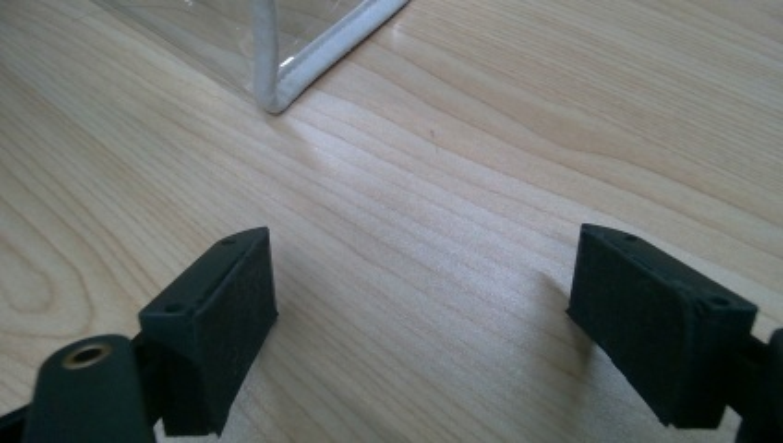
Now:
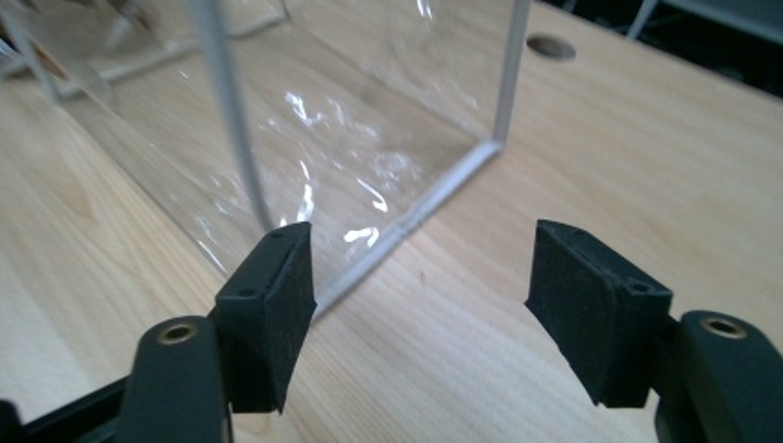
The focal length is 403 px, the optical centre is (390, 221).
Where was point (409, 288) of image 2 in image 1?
[413, 157]
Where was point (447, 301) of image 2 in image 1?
[480, 169]
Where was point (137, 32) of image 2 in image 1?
out of view
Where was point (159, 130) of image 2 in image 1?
out of view
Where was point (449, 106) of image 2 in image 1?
out of view
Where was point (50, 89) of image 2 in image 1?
out of view
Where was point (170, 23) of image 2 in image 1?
out of view
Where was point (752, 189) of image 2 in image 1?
out of view
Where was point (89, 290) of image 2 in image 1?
out of view
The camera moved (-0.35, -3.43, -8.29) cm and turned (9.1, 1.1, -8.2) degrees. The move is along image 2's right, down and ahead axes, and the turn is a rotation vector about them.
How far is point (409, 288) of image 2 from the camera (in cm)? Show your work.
Same point in image 1: (413, 157)
Lens distortion: small
With the camera's turn undone = (413, 157) rotated by (-9.1, -1.1, 8.2) degrees = (409, 225)
Parallax in y = 225 - 288 = -63 px
Pixels from centre = 225 - 221 = 4 px
Depth = (focal length · move down - pixels from centre · move ahead) / parallax = (403 · (-3.43) - 4 · (-8.29)) / (-63) = (-1382.29 - (-33.16)) / (-63) = -1349.13 / (-63) = 21.4 cm
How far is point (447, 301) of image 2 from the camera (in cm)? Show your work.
Same point in image 1: (480, 169)
Lens distortion: small
With the camera's turn undone = (480, 169) rotated by (-9.1, -1.1, 8.2) degrees = (473, 246)
Parallax in y = 246 - 301 = -55 px
Pixels from centre = 246 - 221 = 25 px
Depth = (focal length · move down - pixels from centre · move ahead) / parallax = (403 · (-3.43) - 25 · (-8.29)) / (-55) = (-1382.29 - (-207.25)) / (-55) = -1175.04 / (-55) = 21.4 cm
